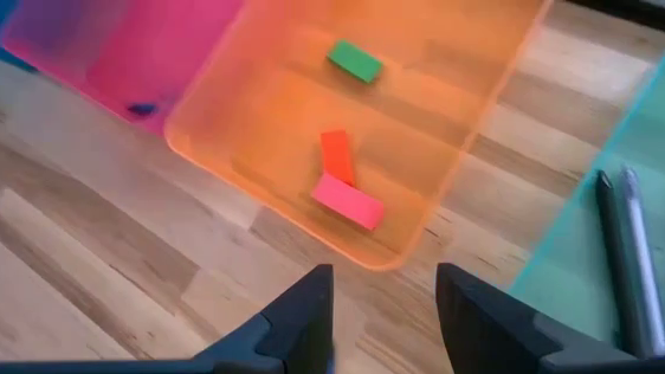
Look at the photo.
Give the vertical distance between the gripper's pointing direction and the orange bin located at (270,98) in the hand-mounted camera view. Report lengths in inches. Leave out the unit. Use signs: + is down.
-1.3

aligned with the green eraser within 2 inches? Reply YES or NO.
NO.

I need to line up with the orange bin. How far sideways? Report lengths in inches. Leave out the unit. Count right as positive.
-3.2

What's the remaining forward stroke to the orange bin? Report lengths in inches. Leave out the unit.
9.7

